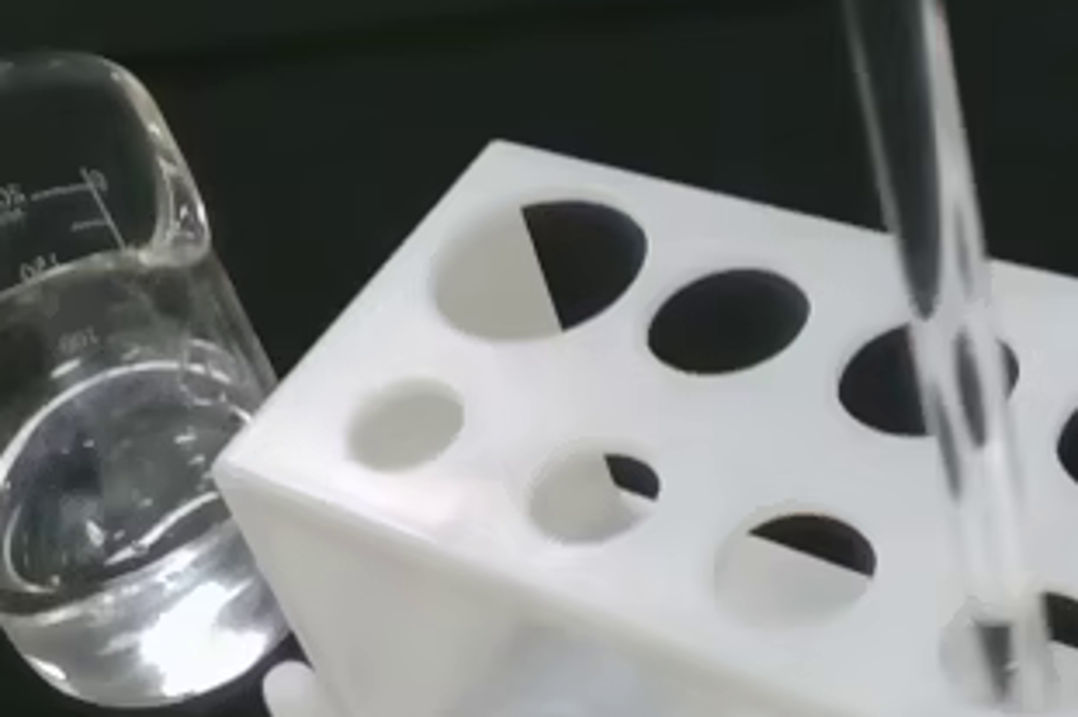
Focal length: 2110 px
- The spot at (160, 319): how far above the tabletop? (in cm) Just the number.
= 7.7
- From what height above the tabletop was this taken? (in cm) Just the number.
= 28.4
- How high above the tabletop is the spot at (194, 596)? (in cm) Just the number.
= 2.2
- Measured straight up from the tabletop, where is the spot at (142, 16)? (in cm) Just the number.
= 0.0
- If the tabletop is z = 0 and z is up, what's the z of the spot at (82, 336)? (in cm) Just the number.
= 8.2
